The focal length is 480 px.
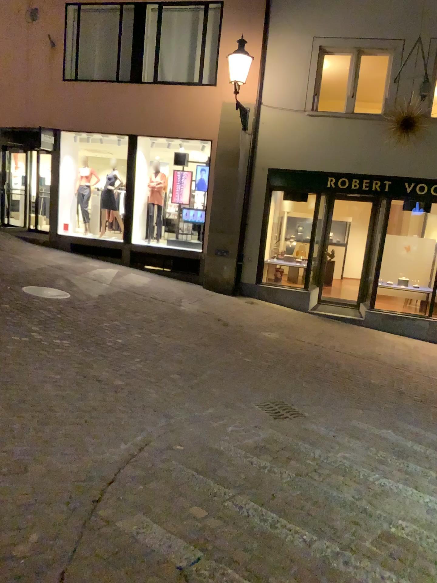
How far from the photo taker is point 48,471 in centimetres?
272

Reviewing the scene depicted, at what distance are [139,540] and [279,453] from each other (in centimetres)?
167

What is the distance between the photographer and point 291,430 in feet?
13.9

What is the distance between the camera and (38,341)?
497 centimetres

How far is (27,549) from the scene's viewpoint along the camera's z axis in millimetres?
2059

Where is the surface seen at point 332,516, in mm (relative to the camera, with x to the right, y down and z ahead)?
(654, 1321, 2764)

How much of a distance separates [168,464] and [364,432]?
2.23 m

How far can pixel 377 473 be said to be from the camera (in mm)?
3584

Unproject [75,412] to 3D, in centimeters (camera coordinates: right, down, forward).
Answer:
(-107, 95, 364)

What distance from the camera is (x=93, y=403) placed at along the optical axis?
389 centimetres

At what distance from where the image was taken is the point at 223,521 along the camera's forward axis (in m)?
2.49

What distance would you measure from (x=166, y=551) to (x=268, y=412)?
2.60m

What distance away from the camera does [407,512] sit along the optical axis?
9.86 ft

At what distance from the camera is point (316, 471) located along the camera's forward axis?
3.41m

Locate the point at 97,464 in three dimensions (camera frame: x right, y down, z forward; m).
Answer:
(-0.72, 1.08, 2.92)
